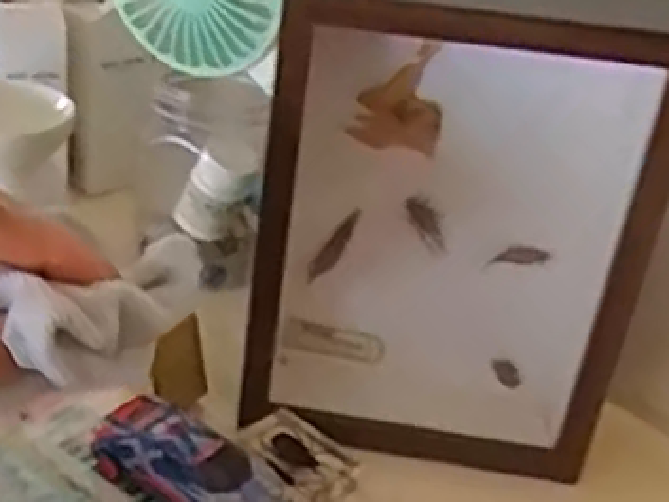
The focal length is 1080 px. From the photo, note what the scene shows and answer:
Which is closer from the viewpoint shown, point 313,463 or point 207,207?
point 313,463

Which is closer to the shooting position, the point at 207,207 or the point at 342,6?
the point at 342,6

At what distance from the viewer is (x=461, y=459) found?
460mm

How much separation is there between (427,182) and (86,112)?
247 mm

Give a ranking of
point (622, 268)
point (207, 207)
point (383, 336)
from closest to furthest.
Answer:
1. point (622, 268)
2. point (383, 336)
3. point (207, 207)

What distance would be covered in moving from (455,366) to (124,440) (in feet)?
0.488

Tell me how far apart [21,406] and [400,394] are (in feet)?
0.543

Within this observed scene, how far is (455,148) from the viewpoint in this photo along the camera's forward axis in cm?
42.4

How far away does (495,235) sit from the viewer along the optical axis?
440 mm

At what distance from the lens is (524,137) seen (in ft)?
1.369

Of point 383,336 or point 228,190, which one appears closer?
point 383,336

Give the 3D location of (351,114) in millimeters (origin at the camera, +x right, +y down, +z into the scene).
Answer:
(7, -54, 425)

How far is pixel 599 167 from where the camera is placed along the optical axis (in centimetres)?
42.1

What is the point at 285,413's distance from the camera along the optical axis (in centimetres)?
44.7

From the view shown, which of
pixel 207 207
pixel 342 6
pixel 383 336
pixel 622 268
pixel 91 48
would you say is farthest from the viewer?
pixel 91 48

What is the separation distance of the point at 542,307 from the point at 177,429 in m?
0.158

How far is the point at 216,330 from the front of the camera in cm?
50.3

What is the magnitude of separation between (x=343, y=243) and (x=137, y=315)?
0.513 feet

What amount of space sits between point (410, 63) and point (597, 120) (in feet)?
0.236

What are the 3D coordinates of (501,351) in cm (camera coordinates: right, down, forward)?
(7.0, 4.3, 46.7)

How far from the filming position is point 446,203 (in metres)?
0.435

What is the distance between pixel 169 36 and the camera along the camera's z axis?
49.3cm

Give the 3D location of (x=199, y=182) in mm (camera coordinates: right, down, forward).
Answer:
(-66, -34, 526)
